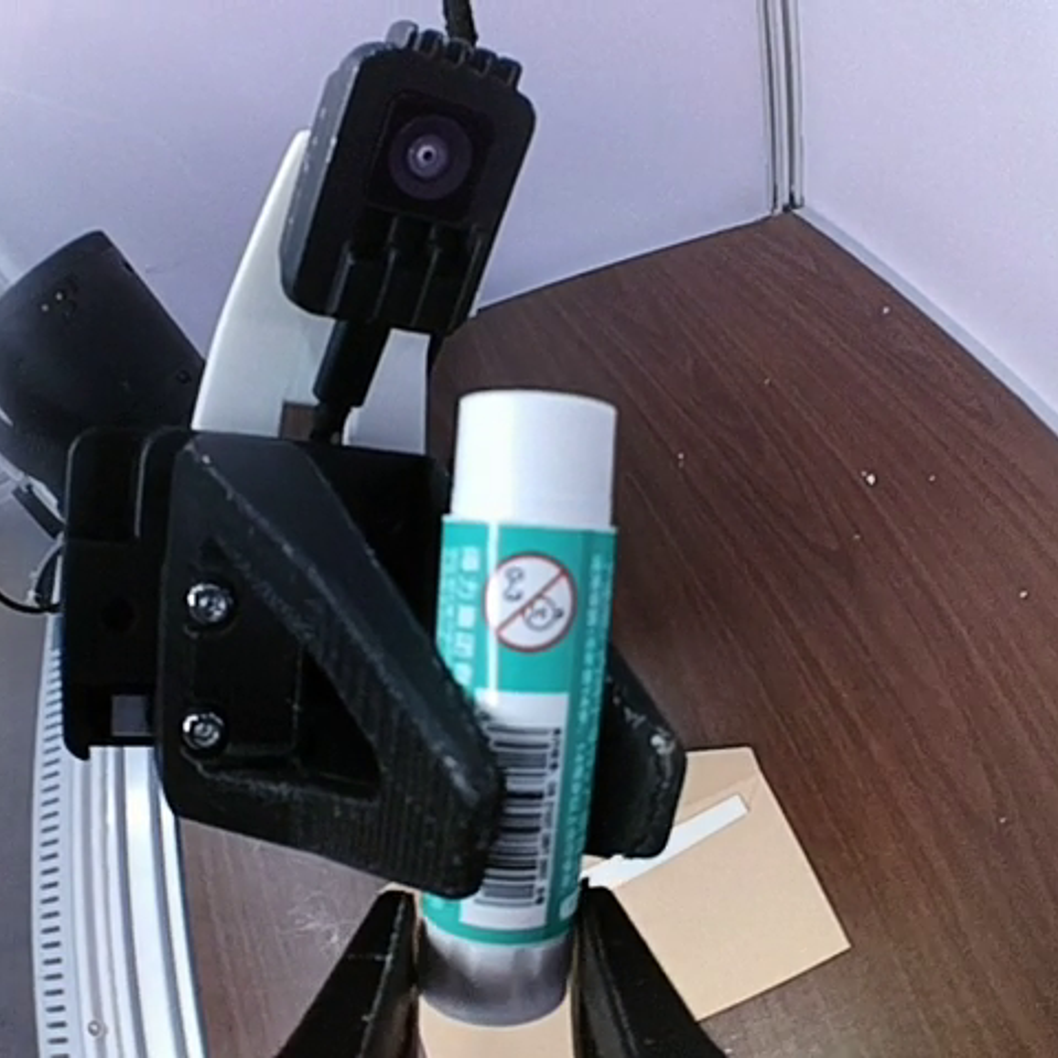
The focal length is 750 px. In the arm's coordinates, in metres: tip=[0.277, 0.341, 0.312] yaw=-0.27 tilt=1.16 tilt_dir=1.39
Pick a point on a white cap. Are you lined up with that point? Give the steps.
White cap: at (532, 463)
Spot straight below the gripper: (494, 924)
Gap right in the image ≈ 0.015 m
Gap up in the image ≈ 0.034 m
Image right, in the arm's axes = (cos(yaw), sin(yaw)) = (cos(-0.27), sin(-0.27)) = (0.964, -0.267)
Image up, in the arm's axes = (-sin(yaw), cos(yaw)) = (0.267, 0.964)
Move = gap right × image right + gap up × image up = 0.015 × (0.964, -0.267) + 0.034 × (0.267, 0.964) = (0.024, 0.029) m
Target = tip + move = (0.277, 0.341) + (0.024, 0.029) = (0.301, 0.370) m
Length of the move = √(0.024² + 0.029²) = 0.038 m
Lined up (within 0.02 m)? 0.038 ≥ 0.02, so no
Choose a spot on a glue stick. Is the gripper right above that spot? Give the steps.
Glue stick: at (527, 530)
Spot straight below the gripper: (494, 924)
Gap right in the image ≈ 0.014 m
Gap up in the image ≈ 0.029 m
Image right, in the arm's axes = (cos(yaw), sin(yaw)) = (cos(-0.27), sin(-0.27)) = (0.964, -0.267)
Image up, in the arm's axes = (-sin(yaw), cos(yaw)) = (0.267, 0.964)
Move = gap right × image right + gap up × image up = 0.014 × (0.964, -0.267) + 0.029 × (0.267, 0.964) = (0.021, 0.024) m
Target = tip + move = (0.277, 0.341) + (0.021, 0.024) = (0.298, 0.365) m
Length of the move = √(0.021² + 0.024²) = 0.032 m
Lined up (within 0.02 m)? 0.032 ≥ 0.02, so no
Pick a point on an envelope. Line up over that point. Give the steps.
Envelope: at (732, 913)
Spot straight below the gripper: (494, 924)
Gap right in the image ≈ 0.064 m
Gap up in the image ≈ 0.054 m
Image right, in the arm's axes = (cos(yaw), sin(yaw)) = (cos(-0.27), sin(-0.27)) = (0.964, -0.267)
Image up, in the arm's axes = (-sin(yaw), cos(yaw)) = (0.267, 0.964)
Move = gap right × image right + gap up × image up = 0.064 × (0.964, -0.267) + 0.054 × (0.267, 0.964) = (0.076, 0.035) m
Target = tip + move = (0.277, 0.341) + (0.076, 0.035) = (0.353, 0.376) m
Length of the move = √(0.076² + 0.035²) = 0.084 m
Lined up before moving (within 0.02 m)? 0.084 ≥ 0.02, so no
